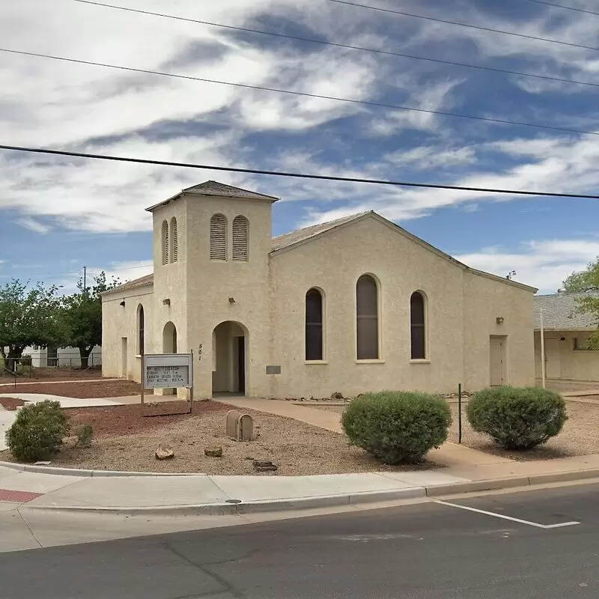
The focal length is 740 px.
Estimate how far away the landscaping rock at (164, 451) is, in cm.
1318.0
